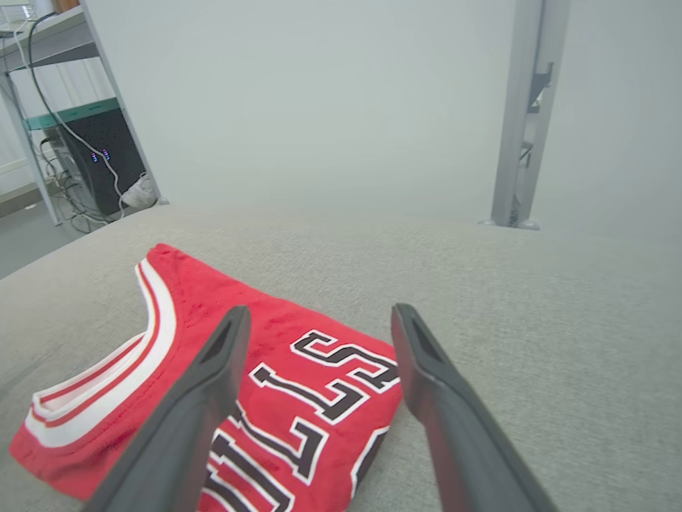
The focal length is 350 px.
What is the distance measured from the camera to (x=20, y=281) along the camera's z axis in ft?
1.522

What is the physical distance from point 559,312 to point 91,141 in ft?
5.995

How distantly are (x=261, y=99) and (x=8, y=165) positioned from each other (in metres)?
2.187

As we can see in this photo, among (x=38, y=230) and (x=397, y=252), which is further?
(x=38, y=230)

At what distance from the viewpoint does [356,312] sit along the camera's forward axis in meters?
0.291

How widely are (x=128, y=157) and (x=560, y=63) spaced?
1675 millimetres

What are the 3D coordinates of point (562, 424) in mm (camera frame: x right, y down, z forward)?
(122, 93, 192)

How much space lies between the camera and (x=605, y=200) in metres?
0.614

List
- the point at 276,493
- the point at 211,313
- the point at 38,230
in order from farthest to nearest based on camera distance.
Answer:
the point at 38,230 > the point at 211,313 > the point at 276,493

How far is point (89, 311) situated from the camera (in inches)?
14.29

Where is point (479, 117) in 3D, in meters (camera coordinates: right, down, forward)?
(0.238, -0.238, 0.637)

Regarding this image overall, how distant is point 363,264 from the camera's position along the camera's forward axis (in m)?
0.362

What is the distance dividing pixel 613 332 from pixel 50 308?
0.551 meters

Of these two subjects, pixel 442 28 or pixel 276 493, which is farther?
pixel 442 28

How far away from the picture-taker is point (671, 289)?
0.916 ft

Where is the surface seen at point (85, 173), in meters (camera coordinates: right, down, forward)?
(-1.142, -0.373, 1.501)

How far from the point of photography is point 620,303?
0.886 ft

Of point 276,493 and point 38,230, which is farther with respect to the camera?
point 38,230

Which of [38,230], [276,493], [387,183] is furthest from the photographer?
[38,230]

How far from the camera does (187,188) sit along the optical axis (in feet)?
3.411

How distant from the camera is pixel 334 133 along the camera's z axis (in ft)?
2.506

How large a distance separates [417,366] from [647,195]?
0.696 meters

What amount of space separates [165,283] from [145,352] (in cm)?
6.4
